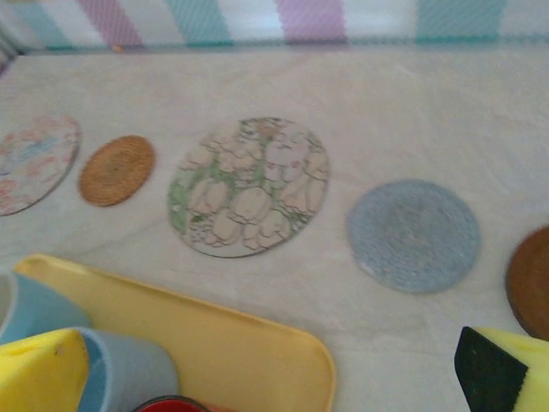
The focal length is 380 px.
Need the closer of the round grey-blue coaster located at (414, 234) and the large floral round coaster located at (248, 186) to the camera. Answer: the round grey-blue coaster
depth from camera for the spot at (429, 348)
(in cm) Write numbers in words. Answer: twenty-eight centimetres
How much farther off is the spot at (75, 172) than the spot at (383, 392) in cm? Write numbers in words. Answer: twenty-two centimetres
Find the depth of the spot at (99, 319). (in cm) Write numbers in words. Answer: thirty-seven centimetres
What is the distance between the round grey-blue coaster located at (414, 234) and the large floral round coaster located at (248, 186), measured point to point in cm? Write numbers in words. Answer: seventeen centimetres
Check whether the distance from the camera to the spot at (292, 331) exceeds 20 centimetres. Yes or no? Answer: yes
